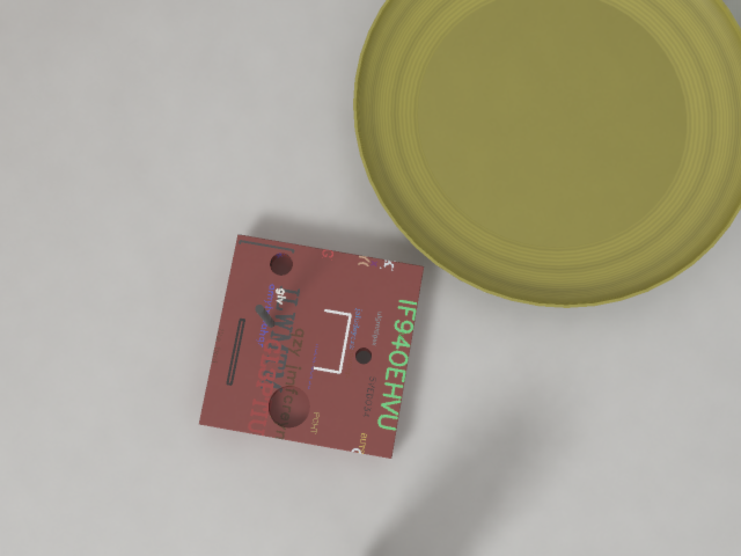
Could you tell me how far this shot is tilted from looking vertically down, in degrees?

about 10 degrees

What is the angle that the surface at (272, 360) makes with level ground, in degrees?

about 0 degrees

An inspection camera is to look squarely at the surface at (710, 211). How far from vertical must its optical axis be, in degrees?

about 24 degrees

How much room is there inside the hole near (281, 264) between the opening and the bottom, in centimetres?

about 1.0 centimeters

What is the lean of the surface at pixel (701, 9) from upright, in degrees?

about 61 degrees

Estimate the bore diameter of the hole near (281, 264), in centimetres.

about 1.3 centimeters

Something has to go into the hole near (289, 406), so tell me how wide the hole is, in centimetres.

about 2.4 centimeters

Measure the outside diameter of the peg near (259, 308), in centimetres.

about 0.5 centimeters

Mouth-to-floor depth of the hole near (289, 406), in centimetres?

about 0.8 centimeters

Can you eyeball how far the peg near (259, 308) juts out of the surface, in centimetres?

about 6.0 centimeters

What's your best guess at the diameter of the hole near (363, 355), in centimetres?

about 1.0 centimeters

